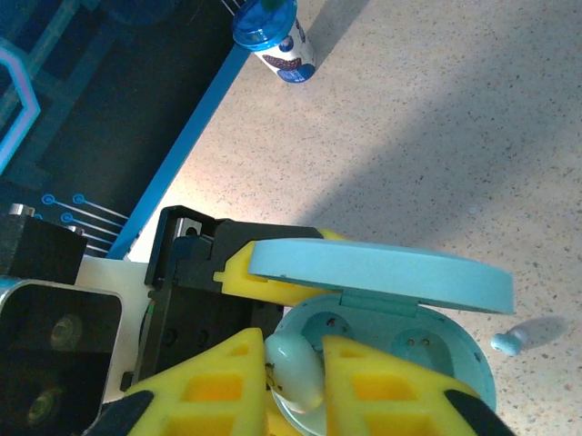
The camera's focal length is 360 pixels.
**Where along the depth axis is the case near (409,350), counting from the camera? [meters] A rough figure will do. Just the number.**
0.09

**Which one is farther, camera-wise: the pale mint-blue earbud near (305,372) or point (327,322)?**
point (327,322)

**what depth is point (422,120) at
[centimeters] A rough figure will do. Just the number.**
41

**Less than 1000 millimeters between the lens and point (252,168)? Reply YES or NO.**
YES

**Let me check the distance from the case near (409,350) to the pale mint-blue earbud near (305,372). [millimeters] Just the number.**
31

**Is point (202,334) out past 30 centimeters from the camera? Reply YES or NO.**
NO

